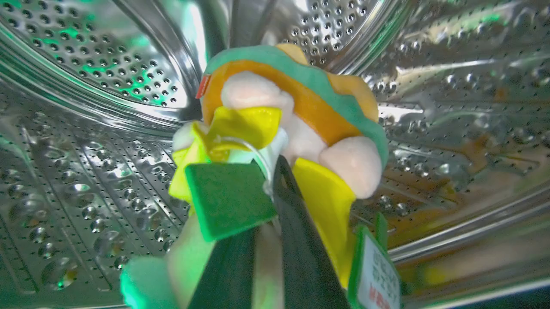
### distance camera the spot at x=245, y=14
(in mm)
Roughly 266 mm from the viewpoint.

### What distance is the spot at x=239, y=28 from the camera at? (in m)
Maybe 0.276 m.

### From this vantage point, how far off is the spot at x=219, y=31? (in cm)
That's 27.1 cm.

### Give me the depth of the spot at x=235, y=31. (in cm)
Estimated at 27.7 cm.

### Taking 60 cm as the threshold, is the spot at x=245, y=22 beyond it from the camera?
No

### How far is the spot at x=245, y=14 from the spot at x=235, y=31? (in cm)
I'd say 2.4 cm.

